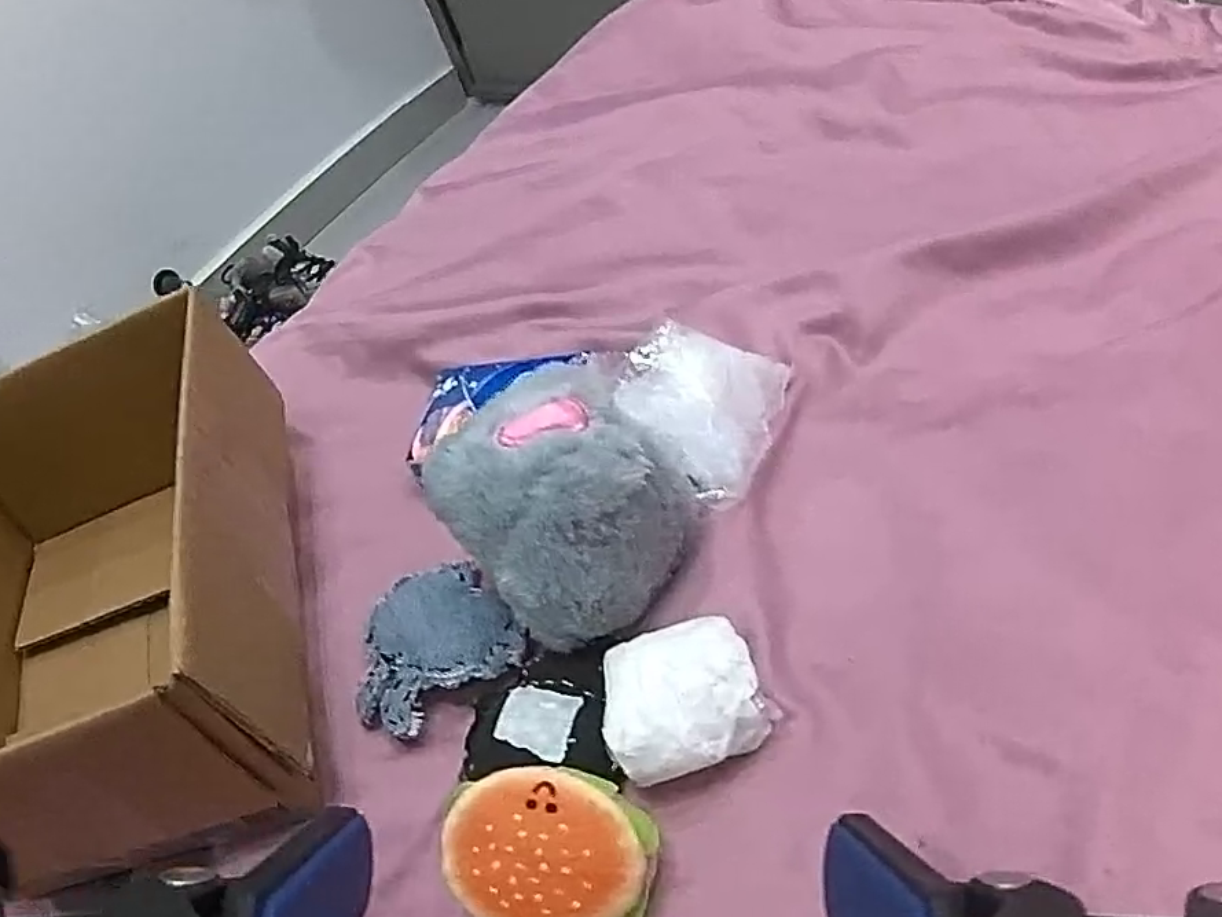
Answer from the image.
[request] To centre the box seen at (x=90, y=590), which direction would be productive to pan, left or right? Format: JSON
[reply] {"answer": "left"}
[request] To hide the box seen at (x=90, y=590), which half of the photo should you cover, the right or left? Format: JSON
[reply] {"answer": "left"}
